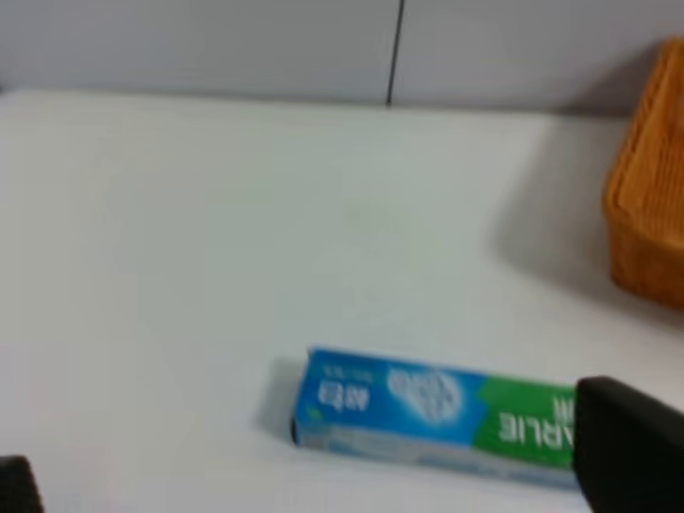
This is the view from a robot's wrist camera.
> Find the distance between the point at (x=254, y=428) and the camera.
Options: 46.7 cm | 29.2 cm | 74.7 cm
46.7 cm
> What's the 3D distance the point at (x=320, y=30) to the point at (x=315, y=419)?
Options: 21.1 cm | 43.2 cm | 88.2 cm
43.2 cm
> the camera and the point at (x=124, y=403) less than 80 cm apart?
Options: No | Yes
Yes
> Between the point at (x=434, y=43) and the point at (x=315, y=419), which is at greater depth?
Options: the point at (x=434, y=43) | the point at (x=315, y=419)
the point at (x=434, y=43)
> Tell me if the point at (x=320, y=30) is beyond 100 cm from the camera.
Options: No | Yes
No
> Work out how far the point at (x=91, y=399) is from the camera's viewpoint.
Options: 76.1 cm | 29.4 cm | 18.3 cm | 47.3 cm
47.3 cm
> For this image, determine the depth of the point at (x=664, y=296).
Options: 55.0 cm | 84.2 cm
55.0 cm
